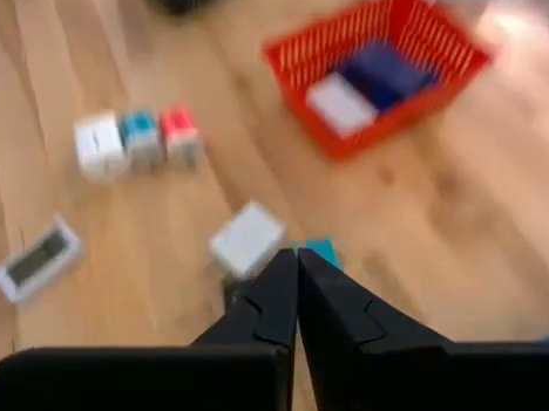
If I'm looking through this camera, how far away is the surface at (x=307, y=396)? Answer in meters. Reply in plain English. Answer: Looks like 0.249 m.
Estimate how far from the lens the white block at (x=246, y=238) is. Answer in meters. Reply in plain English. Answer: Around 0.275 m.
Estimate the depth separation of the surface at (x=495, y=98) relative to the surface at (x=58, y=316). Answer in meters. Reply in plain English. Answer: Approximately 0.067 m.
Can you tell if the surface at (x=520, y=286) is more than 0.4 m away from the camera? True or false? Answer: False.
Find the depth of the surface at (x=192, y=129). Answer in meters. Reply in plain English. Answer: The surface at (x=192, y=129) sits about 0.312 m away.
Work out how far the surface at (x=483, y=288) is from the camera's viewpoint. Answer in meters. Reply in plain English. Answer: Close to 0.274 m.
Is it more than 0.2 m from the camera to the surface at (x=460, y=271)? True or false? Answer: True.
